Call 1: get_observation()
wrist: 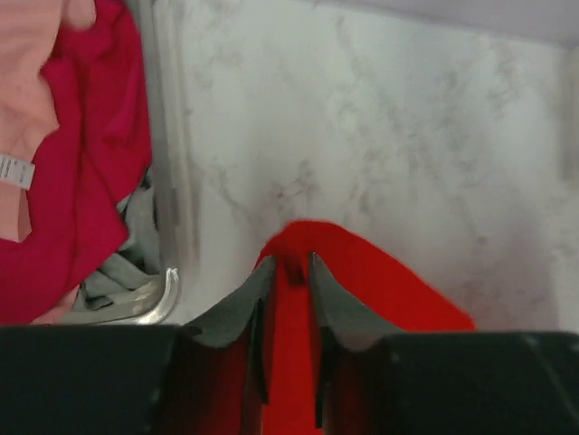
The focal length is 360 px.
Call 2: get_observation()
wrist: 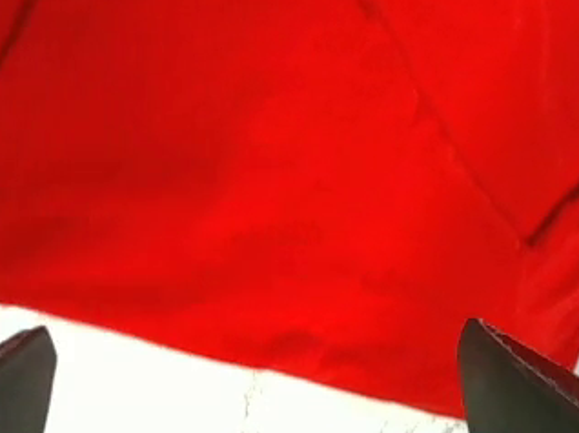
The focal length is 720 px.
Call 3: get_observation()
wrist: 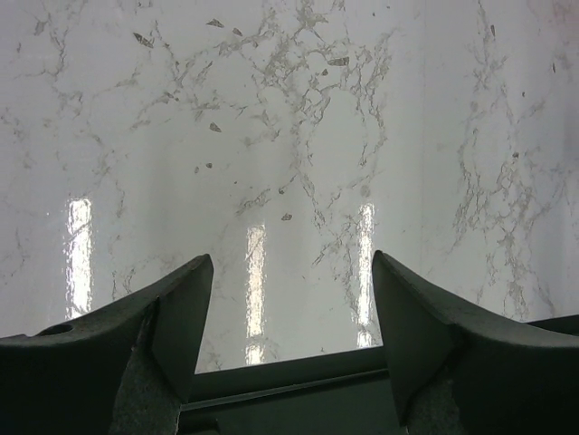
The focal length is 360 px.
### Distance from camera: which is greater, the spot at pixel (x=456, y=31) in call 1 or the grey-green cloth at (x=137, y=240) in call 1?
the spot at pixel (x=456, y=31) in call 1

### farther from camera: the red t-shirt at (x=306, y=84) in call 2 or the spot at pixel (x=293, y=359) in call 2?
the spot at pixel (x=293, y=359) in call 2

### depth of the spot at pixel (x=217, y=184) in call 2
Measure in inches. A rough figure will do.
roughly 10 inches

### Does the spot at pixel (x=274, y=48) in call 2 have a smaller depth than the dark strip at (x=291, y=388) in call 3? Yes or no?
yes

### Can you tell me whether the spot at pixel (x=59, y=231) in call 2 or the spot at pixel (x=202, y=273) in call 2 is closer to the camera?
the spot at pixel (x=59, y=231) in call 2

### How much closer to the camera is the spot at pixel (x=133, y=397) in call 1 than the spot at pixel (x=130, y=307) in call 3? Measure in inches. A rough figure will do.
2 inches

